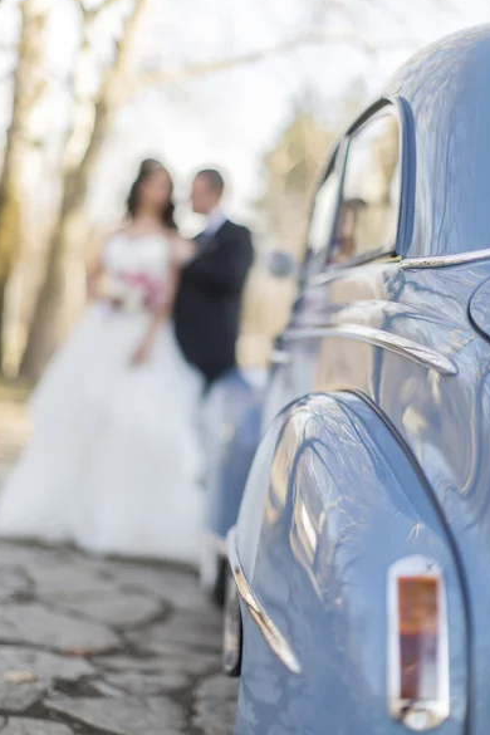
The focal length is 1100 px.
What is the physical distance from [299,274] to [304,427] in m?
2.11

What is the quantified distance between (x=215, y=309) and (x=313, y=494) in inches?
152

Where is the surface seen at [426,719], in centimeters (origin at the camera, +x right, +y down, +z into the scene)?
(31, 59, 185)

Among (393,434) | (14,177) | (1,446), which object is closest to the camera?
(393,434)

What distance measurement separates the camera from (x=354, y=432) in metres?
2.27

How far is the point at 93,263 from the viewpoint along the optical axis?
6.15 metres

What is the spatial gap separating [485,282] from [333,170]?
1.99 meters

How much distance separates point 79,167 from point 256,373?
1202cm

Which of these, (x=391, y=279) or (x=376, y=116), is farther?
(x=376, y=116)

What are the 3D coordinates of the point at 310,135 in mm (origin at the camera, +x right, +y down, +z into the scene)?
(1846, -6504, 30754)

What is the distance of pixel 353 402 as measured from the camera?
2.43 m

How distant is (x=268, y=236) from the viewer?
49160mm

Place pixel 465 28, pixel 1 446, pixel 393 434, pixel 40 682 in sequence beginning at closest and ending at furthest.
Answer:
pixel 393 434 < pixel 465 28 < pixel 40 682 < pixel 1 446

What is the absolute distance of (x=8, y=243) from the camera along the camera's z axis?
57.3 ft

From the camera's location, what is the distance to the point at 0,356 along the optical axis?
18.4 m

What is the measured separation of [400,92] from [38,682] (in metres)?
2.04

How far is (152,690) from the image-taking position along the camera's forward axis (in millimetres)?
3447

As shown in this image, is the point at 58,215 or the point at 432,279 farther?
the point at 58,215

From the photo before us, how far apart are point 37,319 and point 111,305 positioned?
1197 centimetres

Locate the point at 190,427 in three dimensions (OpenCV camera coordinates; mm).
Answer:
(-296, 326, 5949)

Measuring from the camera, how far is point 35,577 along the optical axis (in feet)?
16.0

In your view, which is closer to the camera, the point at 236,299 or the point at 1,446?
the point at 236,299

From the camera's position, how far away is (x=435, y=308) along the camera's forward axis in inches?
89.4
